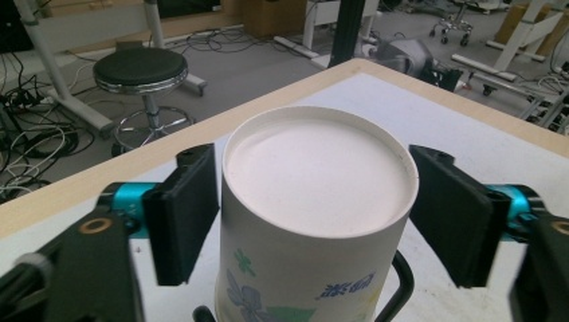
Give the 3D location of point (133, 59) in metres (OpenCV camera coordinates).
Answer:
(-0.541, -0.363, 1.036)

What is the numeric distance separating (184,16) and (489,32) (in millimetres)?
3106

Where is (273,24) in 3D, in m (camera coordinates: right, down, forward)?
(-0.096, -1.127, 2.402)

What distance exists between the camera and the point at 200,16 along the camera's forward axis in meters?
2.404

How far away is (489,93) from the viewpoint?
6.447 ft

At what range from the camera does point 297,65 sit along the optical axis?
83.87 inches

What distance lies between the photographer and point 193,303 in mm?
236

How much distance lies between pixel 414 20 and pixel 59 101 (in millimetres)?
3383

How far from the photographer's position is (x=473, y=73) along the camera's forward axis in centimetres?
201.7

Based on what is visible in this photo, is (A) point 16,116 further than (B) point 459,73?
No

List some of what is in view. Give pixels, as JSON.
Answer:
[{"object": "top cup", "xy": [316, 175]}]

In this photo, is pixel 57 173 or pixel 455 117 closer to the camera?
pixel 455 117

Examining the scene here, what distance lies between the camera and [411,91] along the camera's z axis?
551 millimetres

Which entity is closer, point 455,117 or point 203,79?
point 455,117

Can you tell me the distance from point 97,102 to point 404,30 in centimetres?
281.6

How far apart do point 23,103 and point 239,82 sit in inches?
44.00

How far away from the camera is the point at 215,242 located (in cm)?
28.1

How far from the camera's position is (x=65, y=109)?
4.792 ft
